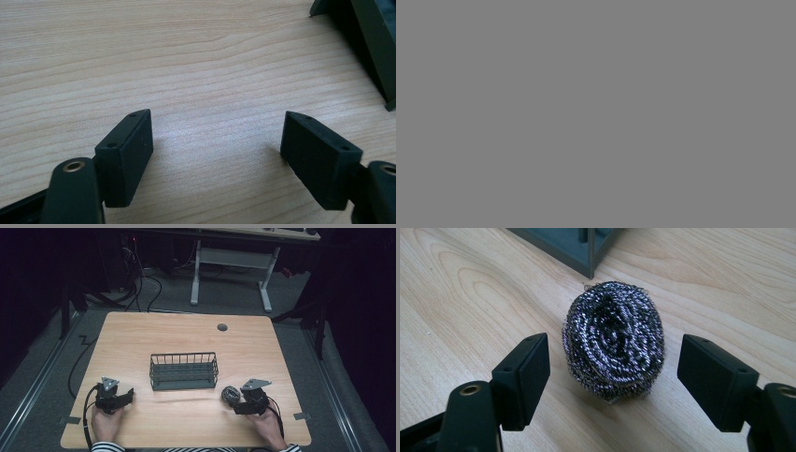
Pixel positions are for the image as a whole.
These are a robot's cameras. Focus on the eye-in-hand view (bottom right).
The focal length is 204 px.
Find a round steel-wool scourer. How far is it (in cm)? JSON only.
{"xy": [613, 337], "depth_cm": 9.7}
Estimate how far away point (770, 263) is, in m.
0.173
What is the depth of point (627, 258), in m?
0.175
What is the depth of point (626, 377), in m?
0.091
